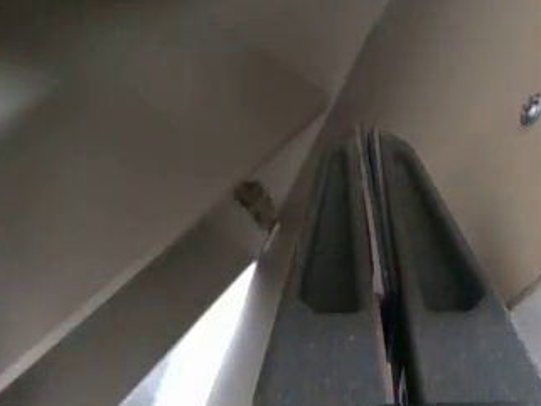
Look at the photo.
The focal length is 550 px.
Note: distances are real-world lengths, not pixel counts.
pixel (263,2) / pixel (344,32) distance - 81 mm.
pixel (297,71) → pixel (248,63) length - 47 mm.
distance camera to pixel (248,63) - 499 mm.
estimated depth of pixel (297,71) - 511 mm.
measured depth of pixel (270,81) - 494 mm.
